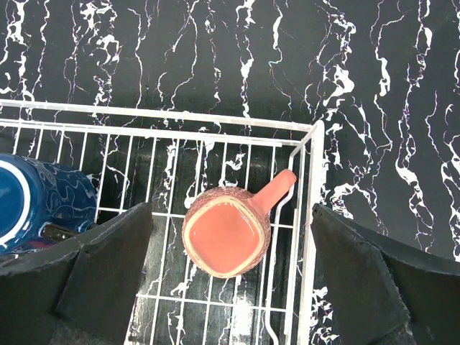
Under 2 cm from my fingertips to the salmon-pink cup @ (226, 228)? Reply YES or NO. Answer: NO
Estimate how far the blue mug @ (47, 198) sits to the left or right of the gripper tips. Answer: 15.0 cm left
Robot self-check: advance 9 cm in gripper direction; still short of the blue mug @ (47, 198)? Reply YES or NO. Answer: NO
